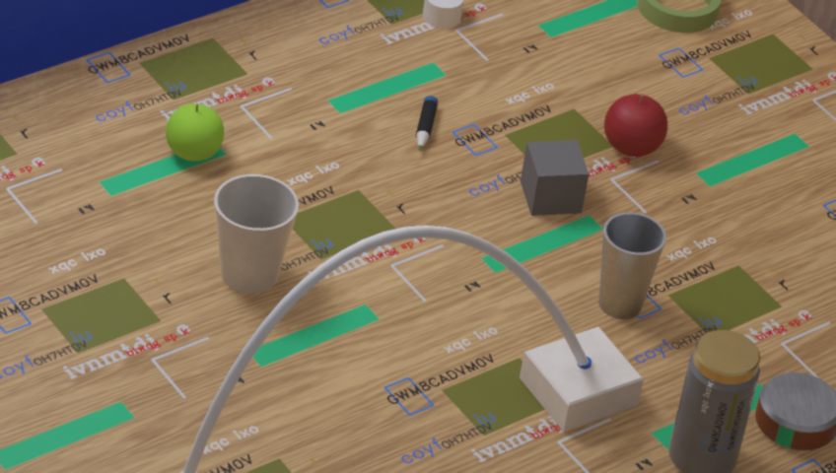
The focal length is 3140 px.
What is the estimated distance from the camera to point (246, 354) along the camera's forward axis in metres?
2.852

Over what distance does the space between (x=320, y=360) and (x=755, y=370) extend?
45.2cm

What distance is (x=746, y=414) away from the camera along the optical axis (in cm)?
307.7

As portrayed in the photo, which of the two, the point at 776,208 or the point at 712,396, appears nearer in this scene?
the point at 712,396

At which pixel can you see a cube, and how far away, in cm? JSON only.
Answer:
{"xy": [554, 177], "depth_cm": 336.3}

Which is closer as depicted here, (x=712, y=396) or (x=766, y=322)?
(x=712, y=396)

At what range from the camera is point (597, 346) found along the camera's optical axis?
3.193 m

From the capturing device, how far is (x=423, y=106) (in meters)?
3.492

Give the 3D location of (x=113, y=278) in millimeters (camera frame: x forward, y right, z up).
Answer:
(3250, -315, -43)

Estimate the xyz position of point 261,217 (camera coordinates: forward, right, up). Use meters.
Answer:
(3.269, -0.163, 0.020)

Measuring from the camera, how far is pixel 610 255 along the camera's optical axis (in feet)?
10.602

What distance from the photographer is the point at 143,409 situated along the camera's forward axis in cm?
311.4

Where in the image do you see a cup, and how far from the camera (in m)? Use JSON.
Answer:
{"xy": [253, 230], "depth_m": 3.179}

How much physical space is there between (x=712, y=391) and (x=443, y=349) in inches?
12.59

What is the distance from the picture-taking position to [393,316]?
325.3cm

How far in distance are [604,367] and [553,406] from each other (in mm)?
67

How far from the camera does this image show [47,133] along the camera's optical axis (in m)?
3.409

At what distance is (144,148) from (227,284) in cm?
23.0

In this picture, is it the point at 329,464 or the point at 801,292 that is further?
the point at 801,292
